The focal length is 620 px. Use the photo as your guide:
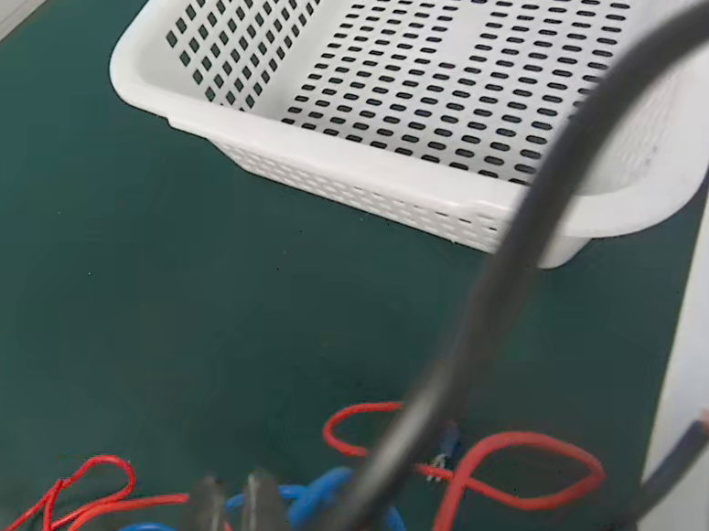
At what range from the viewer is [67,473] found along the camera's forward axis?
0.313 m

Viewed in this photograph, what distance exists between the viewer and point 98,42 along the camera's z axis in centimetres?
47.8

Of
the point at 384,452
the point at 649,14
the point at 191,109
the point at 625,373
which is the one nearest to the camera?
the point at 384,452

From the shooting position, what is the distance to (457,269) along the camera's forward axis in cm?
33.0

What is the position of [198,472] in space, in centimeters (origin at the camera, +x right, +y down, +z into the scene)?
(-7.6, 9.1, 30.3)

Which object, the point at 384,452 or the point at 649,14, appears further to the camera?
the point at 649,14

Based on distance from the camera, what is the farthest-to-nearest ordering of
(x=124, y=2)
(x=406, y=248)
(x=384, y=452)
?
1. (x=124, y=2)
2. (x=406, y=248)
3. (x=384, y=452)

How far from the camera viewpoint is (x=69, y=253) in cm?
37.8

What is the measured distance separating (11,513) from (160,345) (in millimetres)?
106

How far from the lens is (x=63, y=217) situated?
0.393 m

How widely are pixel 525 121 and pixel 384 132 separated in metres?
0.076

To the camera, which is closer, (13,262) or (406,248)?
(406,248)

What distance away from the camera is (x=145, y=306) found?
1.150 feet

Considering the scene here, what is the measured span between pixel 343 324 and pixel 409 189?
0.113 m

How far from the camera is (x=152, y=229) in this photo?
0.375 m

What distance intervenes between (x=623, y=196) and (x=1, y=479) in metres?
0.315

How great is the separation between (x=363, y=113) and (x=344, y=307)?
12.1 cm

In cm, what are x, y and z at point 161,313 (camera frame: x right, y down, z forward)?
(-11.0, 2.5, 34.6)

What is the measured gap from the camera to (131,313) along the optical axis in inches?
13.77

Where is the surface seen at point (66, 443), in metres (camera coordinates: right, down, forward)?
(-0.152, 0.088, 0.320)

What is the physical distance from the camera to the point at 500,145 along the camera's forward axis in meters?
0.355

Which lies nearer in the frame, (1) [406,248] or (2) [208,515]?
(2) [208,515]

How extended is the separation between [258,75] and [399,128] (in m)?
0.096
